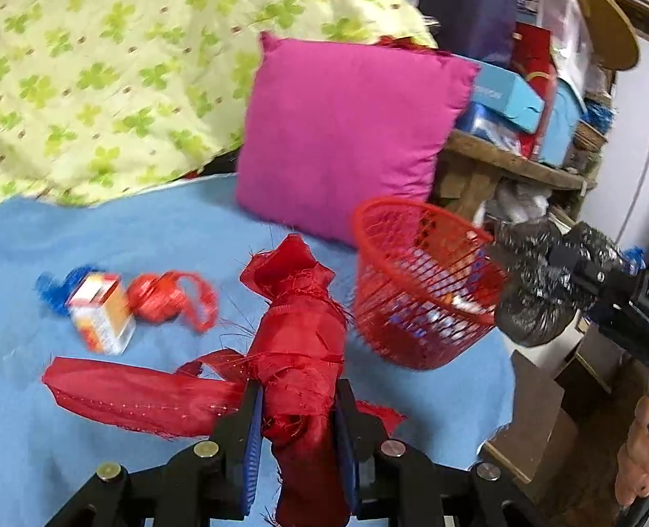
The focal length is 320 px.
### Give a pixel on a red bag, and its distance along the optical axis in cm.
(161, 298), 32.3 centimetres

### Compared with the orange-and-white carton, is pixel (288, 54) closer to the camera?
no

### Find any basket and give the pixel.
(419, 287)

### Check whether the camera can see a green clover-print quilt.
yes

